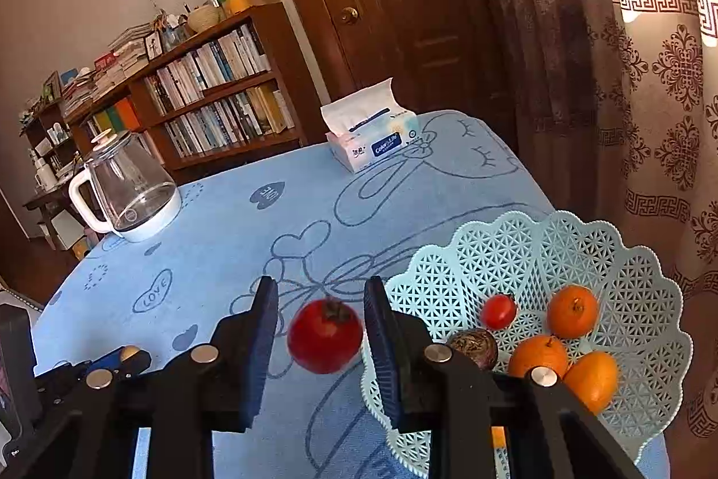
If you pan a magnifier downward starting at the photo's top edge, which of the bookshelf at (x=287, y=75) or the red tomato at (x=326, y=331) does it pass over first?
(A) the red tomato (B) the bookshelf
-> B
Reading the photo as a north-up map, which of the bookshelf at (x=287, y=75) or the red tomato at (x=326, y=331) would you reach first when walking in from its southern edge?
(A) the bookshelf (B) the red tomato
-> B
